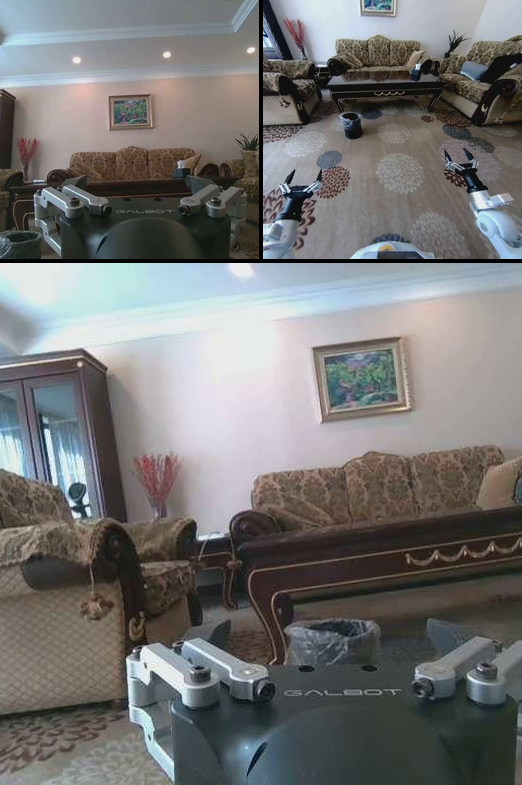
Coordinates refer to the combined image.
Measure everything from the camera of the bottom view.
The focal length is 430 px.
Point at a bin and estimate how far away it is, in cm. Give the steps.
Position in the image: (333, 640)
Endpoints: (289, 644), (380, 640)
Apparent size = sqrt((380 - 289)^2 + (644 - 640)^2) = 91 px
Real size ≈ 24.3 cm
Depth = focal length * real size / apparent size = 430 * 24.3 / 91 = 114.8 cm
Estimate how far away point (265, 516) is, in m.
2.782
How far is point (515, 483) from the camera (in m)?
2.800
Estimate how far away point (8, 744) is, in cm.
130.2
